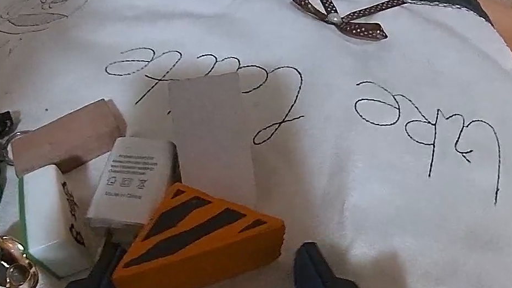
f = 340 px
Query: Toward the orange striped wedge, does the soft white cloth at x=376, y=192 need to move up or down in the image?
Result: Down
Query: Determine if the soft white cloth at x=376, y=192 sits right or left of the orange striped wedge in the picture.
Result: Right
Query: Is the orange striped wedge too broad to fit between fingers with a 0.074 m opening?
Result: No
